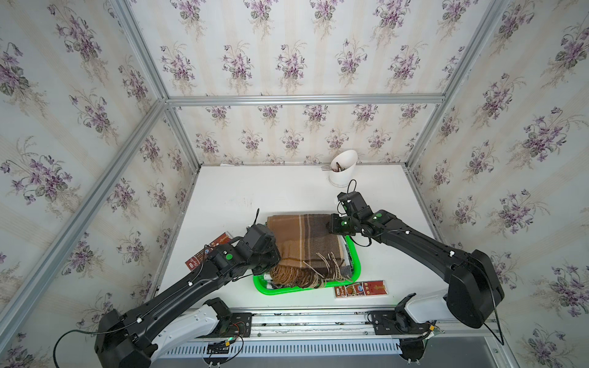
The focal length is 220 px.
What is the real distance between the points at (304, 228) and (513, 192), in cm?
68.2
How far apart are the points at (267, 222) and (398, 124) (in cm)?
79.1
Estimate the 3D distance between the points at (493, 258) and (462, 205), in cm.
22.1
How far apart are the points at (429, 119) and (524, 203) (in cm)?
53.6
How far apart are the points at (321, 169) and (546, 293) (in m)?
0.787
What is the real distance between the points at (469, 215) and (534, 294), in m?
0.308
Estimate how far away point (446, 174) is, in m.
1.010
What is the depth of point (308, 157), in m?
1.251
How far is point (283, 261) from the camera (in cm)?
77.7
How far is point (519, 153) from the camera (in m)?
0.688
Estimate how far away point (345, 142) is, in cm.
118.7
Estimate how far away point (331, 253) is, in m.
0.767
